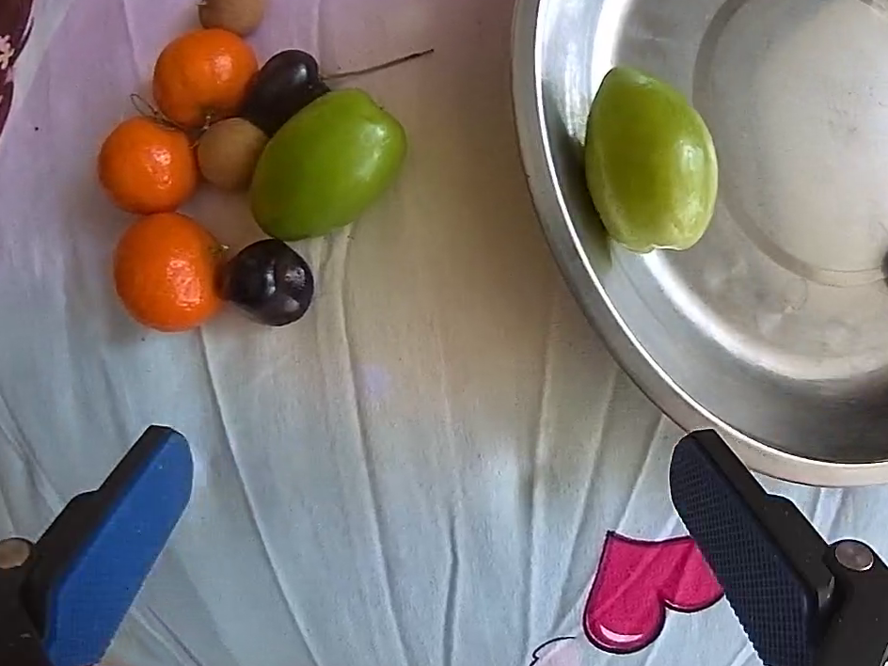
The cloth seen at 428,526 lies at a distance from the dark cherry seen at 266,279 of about 9.6 cm.
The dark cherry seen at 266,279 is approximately 2.8 cm in width.
